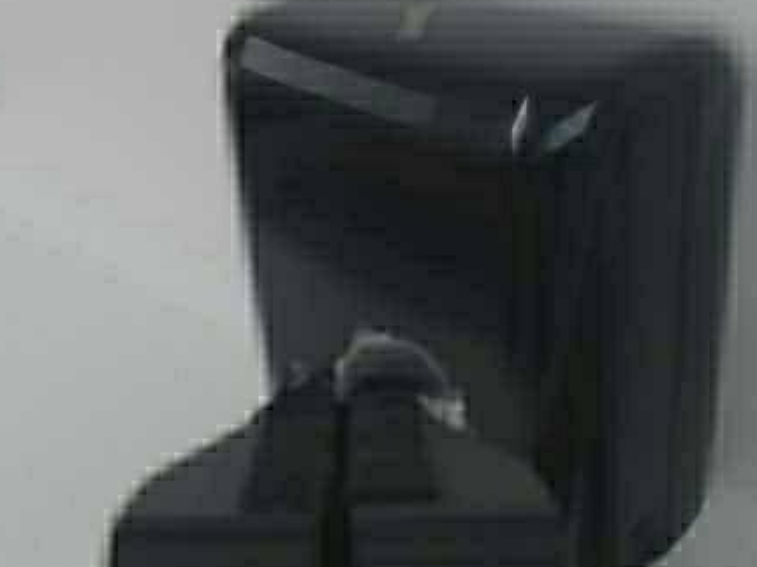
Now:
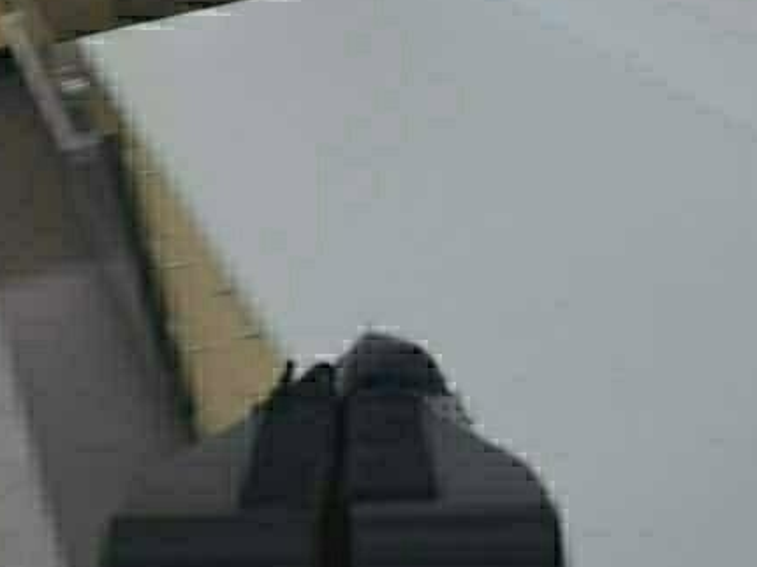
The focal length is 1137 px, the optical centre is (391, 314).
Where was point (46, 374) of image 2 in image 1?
out of view
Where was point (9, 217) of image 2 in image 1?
out of view
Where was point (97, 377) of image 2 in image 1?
out of view
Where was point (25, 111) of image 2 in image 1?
out of view
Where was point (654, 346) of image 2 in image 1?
out of view
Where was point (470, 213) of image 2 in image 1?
out of view
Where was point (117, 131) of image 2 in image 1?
out of view
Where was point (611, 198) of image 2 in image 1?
out of view
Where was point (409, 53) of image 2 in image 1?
out of view
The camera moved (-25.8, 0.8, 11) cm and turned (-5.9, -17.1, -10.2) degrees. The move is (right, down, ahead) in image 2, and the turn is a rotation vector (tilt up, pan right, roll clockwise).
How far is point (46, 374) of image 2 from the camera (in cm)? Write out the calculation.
Same point in image 1: out of view, so can't triangulate
Estimated depth ≈ 223.9 cm
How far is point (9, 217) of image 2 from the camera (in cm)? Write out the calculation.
Same point in image 1: out of view, so can't triangulate
Estimated depth ≈ 278.0 cm
